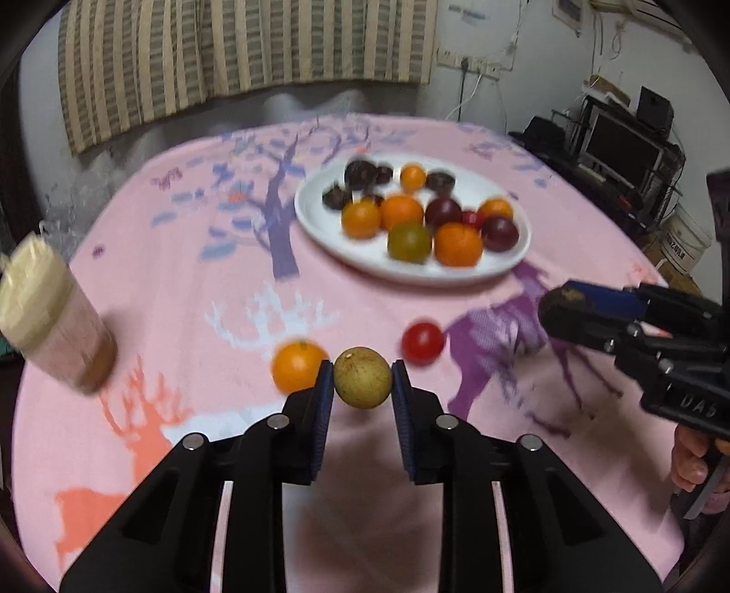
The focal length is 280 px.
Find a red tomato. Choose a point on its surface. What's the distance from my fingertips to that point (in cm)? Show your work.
Where the fingertips would meet: at (360, 373), depth ≈ 13.1 cm
Red tomato: at (422, 345), depth ≈ 17.5 cm
Forward = object depth − fingertip depth = 17.5 − 13.1 = 4.4 cm
Right of the fingertips ≈ 3.9 cm
Down from the fingertips ≈ -0.6 cm
Distance = √(forward² + right² + down²) = √(4.4² + 3.9² + (-0.6)²) = 5.9 cm
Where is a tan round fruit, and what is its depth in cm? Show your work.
Pixel: (363, 377)
Edge pixels: (333, 377), (391, 377)
Size in pixels = 391 − 333 = 58 px
Actual size ≈ 2.4 cm
Distance from the camera = focal length × actual size ÷ size in pixels = 280 × 2.4 ÷ 58 = 11.6 cm
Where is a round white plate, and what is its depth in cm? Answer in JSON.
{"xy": [315, 184], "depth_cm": 30.6}
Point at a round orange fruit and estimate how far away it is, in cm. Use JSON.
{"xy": [457, 243], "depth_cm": 22.3}
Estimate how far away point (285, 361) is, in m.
0.151
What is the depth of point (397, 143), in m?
0.483
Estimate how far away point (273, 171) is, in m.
0.376
